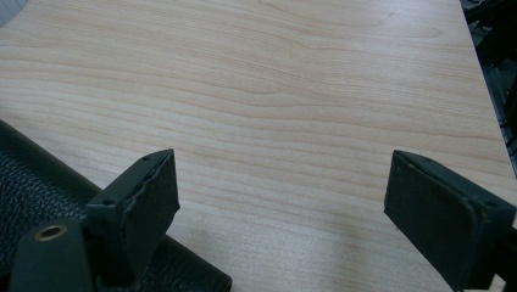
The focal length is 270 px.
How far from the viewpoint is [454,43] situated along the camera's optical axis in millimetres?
187

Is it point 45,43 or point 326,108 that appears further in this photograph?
point 45,43

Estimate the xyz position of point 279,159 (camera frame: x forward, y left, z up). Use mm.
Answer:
(134, -11, -7)

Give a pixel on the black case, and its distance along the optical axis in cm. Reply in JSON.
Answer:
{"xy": [37, 183], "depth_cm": 10.6}

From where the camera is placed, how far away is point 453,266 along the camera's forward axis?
6.5 centimetres

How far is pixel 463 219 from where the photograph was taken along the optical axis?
0.061 metres

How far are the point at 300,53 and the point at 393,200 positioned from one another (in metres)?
0.120

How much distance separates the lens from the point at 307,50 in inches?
7.08

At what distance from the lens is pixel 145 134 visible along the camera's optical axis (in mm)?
141

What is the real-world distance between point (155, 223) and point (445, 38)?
224 millimetres

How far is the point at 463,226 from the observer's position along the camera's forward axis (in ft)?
0.201

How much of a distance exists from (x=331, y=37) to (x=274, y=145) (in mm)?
101

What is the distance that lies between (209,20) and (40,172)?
14.7cm

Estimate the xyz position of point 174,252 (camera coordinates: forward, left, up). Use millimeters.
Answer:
(94, 30, -38)

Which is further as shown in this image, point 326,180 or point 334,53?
point 334,53

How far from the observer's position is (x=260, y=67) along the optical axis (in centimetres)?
17.0

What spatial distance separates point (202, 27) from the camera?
19.2cm

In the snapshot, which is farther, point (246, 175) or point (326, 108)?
point (326, 108)
